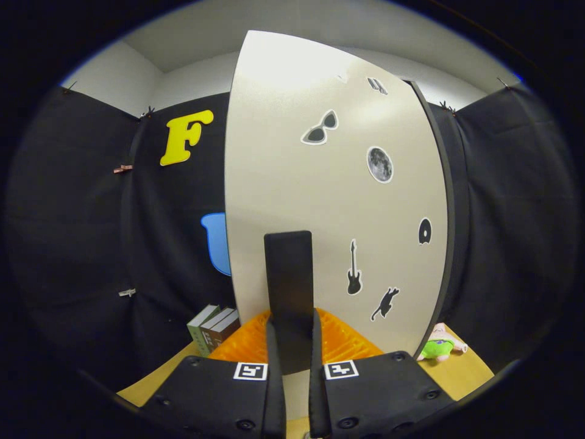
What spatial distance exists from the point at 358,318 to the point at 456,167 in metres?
0.866

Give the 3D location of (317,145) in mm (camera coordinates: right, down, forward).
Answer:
(19, -66, 144)

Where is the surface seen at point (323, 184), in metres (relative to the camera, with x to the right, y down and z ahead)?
(0.023, -0.030, 0.145)

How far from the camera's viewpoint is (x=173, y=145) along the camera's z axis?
0.600 m

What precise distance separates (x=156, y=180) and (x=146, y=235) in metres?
0.231

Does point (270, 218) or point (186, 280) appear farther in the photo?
point (186, 280)

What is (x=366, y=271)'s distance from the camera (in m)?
0.156

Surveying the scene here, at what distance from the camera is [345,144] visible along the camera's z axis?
152 millimetres

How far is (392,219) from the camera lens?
16.1cm

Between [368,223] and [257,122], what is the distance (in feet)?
0.413

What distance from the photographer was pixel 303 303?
0.116m

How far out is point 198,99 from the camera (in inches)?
23.81

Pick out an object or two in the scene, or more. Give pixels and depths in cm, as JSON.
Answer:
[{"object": "cabinet door", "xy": [327, 200], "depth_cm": 14.6}, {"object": "black handle", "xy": [288, 286], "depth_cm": 11.4}]

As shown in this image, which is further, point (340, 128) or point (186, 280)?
point (186, 280)

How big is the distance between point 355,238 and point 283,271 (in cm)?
7.1

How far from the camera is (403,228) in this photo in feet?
0.536

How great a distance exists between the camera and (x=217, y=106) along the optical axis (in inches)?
23.58
